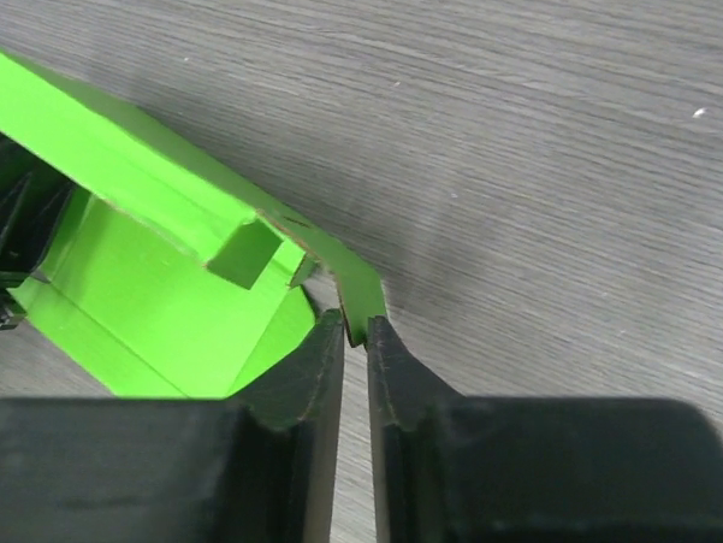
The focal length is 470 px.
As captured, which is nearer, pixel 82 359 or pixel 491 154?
pixel 491 154

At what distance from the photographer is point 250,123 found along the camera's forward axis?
21.8 cm

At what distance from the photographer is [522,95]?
18.4cm

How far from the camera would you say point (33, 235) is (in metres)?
0.22

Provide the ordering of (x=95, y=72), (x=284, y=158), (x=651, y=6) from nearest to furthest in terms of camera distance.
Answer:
(x=651, y=6)
(x=284, y=158)
(x=95, y=72)

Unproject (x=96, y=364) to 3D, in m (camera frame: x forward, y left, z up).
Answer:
(0.245, 0.138, -0.048)

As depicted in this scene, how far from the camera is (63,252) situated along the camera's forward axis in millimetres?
245

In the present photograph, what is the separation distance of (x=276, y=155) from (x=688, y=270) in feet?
0.57

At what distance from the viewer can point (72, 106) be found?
0.15 m

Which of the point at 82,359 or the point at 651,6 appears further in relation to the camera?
the point at 82,359

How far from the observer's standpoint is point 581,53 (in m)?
0.18

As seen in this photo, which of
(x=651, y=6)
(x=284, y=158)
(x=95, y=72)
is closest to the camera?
(x=651, y=6)

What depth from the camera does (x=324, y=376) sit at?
9.2 centimetres

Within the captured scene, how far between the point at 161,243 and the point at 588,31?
20.4 centimetres

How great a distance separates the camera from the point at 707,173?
0.551ft

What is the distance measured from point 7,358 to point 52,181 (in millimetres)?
131

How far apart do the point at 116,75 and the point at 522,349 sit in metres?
0.24

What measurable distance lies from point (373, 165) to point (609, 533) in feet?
0.61

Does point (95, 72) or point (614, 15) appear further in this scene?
point (95, 72)

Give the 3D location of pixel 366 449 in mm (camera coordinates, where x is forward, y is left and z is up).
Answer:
(216, -2, -81)

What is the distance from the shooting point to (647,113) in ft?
0.56

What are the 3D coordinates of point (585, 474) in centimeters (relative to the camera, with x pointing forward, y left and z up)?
(3.1, -1.5, -1.4)

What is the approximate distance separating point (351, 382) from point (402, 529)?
0.15 m
